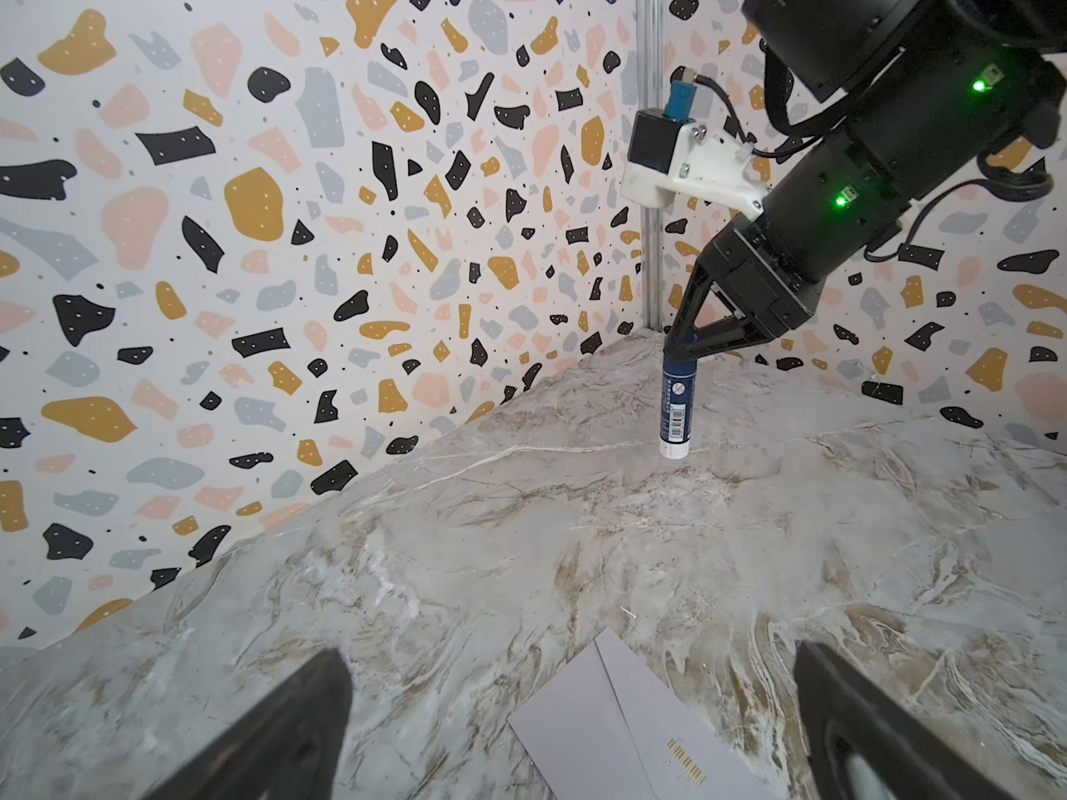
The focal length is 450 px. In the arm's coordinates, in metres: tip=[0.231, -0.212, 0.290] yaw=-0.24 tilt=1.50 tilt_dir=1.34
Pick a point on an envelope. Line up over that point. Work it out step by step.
Envelope: pixel (611, 737)
Going straight down, the gripper lands: below the image
Offset right in the image ≈ 0.004 m
Offset up in the image ≈ 0.122 m
Image right, in the arm's axes = (cos(yaw), sin(yaw)) = (cos(-0.24), sin(-0.24)) = (0.971, -0.238)
Image up, in the arm's axes = (-sin(yaw), cos(yaw)) = (0.238, 0.971)
Move = offset right × image right + offset up × image up = 0.004 × (0.971, -0.238) + 0.122 × (0.238, 0.971) = (0.033, 0.118) m
Goal = tip + move = (0.231, -0.212) + (0.033, 0.118) = (0.264, -0.094) m
Distance to move = √(0.033² + 0.118²) = 0.123 m
Already lined up (within 0.02 m)? 0.123 ≥ 0.02, so no
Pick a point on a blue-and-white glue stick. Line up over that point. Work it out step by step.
Blue-and-white glue stick: pixel (678, 373)
Going straight down, the gripper lands: below the image
Offset right in the image ≈ 0.076 m
Offset up in the image ≈ 0.252 m
Image right, in the arm's axes = (cos(yaw), sin(yaw)) = (cos(-0.24), sin(-0.24)) = (0.971, -0.238)
Image up, in the arm's axes = (-sin(yaw), cos(yaw)) = (0.238, 0.971)
Move = offset right × image right + offset up × image up = 0.076 × (0.971, -0.238) + 0.252 × (0.238, 0.971) = (0.134, 0.227) m
Goal = tip + move = (0.231, -0.212) + (0.134, 0.227) = (0.365, 0.015) m
Distance to move = √(0.134² + 0.227²) = 0.264 m
Already lined up (within 0.02 m)? 0.264 ≥ 0.02, so no
